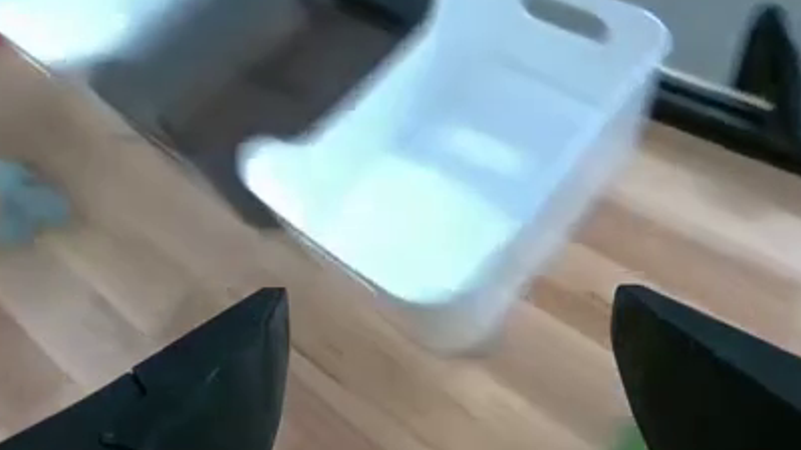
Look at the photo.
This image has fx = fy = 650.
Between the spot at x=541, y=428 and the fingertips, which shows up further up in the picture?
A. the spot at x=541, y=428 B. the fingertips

B

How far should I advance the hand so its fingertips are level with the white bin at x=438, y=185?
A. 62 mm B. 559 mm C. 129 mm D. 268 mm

D

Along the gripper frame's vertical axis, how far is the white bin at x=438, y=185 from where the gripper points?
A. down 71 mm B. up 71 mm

A

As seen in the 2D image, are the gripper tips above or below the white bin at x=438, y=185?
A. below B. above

A

